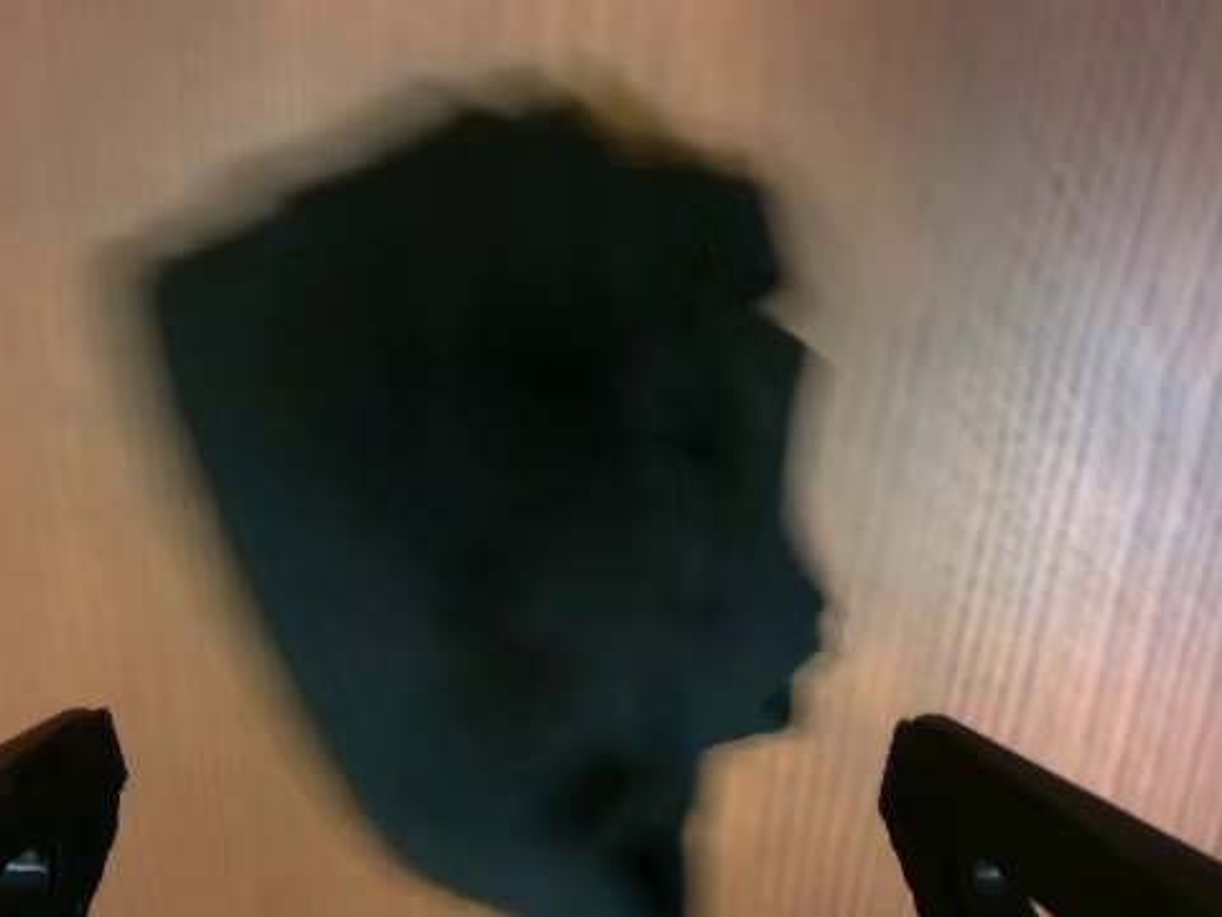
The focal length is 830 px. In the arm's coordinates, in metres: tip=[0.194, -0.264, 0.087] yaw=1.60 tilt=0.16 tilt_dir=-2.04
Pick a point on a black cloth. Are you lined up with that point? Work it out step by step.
Black cloth: at (484, 368)
Going straight down, the gripper lands at: (559, 484)
Gap right in the image ≈ -0.017 m
Gap up in the image ≈ 0.022 m
Image right, in the arm's axes = (cos(yaw), sin(yaw)) = (cos(1.60), sin(1.60)) = (-0.029, 1.000)
Image up, in the arm's axes = (-sin(yaw), cos(yaw)) = (-1.000, -0.029)
Move = gap right × image right + gap up × image up = -0.017 × (-0.029, 1.000) + 0.022 × (-1.000, -0.029) = (-0.022, -0.018) m
Target = tip + move = (0.194, -0.264) + (-0.022, -0.018) = (0.172, -0.282) m
Length of the move = √((-0.022)² + (-0.018)²) = 0.028 m
Lined up (within 0.02 m)? 0.028 ≥ 0.02, so no
